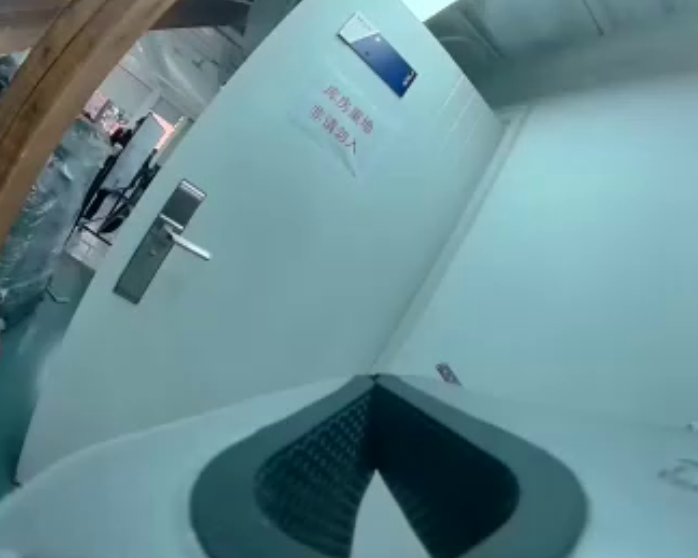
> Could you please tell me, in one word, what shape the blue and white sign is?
Rectangular
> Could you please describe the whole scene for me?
The camera is tilted and looks at a pale door with a metal handle, a blue and white sign and a notice in red Chinese characters. A plain wall is on the right, and on the left there is a cluttered area with clear plastic wrapping. The gripper shows at the bottom of the view.
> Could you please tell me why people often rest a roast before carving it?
Resting lets the juices settle so that the meat stays moist when it is cut.
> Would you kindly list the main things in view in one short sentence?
I can see a pale door with a metal handle, a blue and white sign, a paper notice with red writing, a plain wall and part of the gripper.
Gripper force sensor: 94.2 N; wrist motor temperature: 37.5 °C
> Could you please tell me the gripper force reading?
It is 94.2 N.
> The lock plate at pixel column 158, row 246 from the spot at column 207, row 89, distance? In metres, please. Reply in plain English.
I'd say 3.672 m.
